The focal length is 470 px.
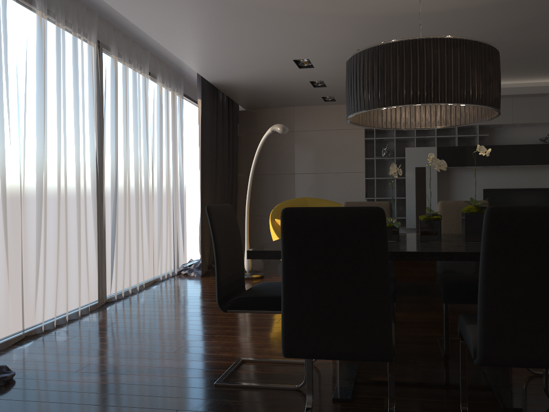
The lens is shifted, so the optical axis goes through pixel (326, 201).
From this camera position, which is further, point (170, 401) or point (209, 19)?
point (209, 19)

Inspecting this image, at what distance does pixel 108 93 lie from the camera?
4549 mm

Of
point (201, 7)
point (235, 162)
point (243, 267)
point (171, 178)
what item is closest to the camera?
point (243, 267)

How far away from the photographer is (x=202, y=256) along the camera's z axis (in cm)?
611

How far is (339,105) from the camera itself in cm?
764

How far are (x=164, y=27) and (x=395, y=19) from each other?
2008 millimetres

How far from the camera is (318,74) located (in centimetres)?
575

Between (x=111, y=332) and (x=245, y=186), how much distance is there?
4675 millimetres

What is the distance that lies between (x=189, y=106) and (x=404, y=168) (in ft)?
11.6

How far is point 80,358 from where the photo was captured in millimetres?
2984

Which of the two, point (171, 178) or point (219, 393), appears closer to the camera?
point (219, 393)

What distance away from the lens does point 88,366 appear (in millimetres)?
2837

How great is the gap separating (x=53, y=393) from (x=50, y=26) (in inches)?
109

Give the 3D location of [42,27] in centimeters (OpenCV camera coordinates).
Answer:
(-211, -129, 351)

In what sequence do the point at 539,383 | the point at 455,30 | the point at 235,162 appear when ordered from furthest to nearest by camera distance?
the point at 235,162
the point at 455,30
the point at 539,383

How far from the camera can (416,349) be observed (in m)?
2.50

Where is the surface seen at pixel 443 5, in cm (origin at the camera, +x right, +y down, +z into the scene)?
(92, -154, 371)

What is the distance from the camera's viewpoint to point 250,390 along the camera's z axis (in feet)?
8.03

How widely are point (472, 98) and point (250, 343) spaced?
216cm

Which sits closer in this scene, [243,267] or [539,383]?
[539,383]

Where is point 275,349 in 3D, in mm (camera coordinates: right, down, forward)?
(-338, 977, 3110)

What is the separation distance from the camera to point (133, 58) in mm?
5001

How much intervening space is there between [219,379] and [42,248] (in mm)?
1919
